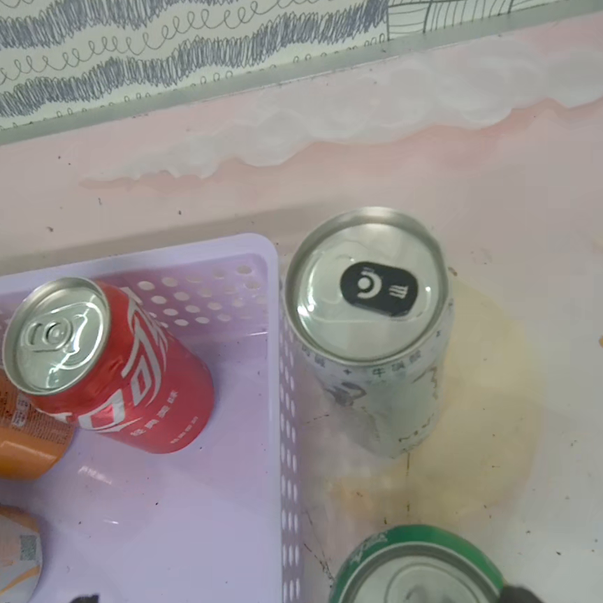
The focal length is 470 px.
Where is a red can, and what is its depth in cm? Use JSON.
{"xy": [103, 369], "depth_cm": 20.8}
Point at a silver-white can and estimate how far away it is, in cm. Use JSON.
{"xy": [369, 302], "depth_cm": 15.2}
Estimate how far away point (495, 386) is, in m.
0.274
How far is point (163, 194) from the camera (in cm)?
39.0
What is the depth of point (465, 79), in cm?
35.8
